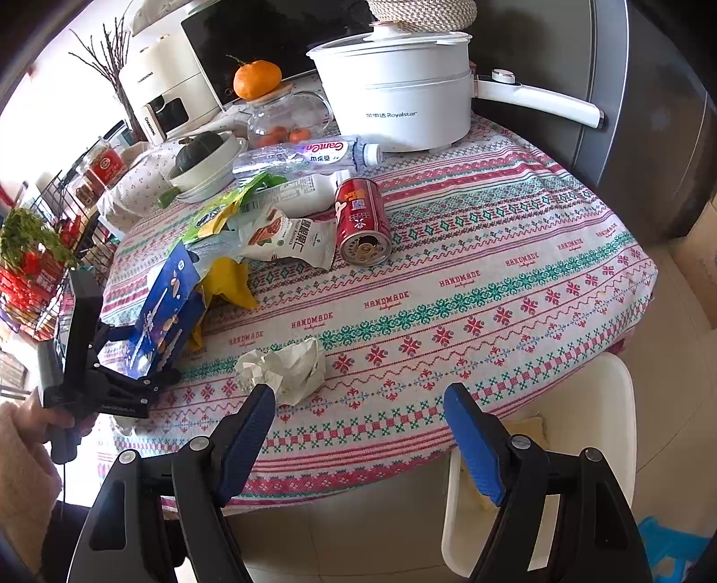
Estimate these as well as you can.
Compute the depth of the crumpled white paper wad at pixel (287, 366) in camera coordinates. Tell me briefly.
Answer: Close to 18.7 cm.
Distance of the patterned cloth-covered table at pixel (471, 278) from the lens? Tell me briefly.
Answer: Its depth is about 23.7 cm.
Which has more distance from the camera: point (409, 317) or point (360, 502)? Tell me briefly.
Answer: Point (360, 502) is further.
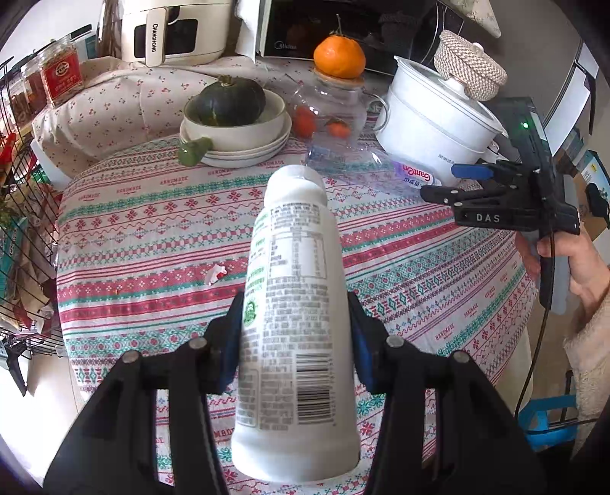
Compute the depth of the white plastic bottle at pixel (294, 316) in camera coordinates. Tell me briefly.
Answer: Close to 8.6 cm.
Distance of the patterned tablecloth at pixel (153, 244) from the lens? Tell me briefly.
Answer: Its depth is about 23.1 cm.
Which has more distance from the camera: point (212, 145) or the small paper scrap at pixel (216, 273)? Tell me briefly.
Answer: Point (212, 145) is further.
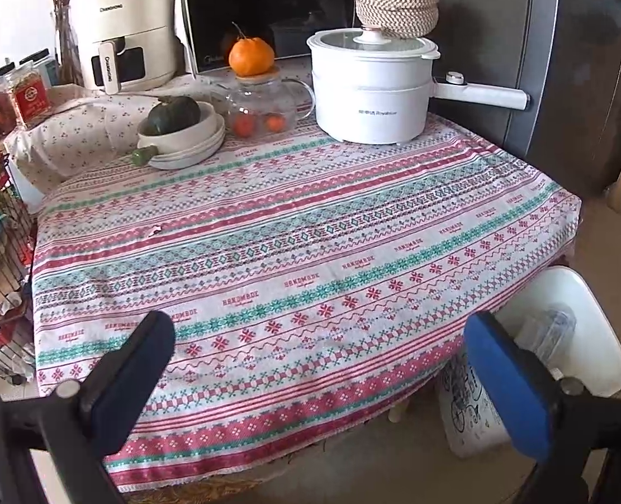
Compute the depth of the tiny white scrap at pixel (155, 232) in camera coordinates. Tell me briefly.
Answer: Close to 44.8 cm.
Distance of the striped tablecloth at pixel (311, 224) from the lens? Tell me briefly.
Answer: Its depth is about 45.3 cm.
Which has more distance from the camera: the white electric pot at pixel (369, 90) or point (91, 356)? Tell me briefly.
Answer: The white electric pot at pixel (369, 90) is further.
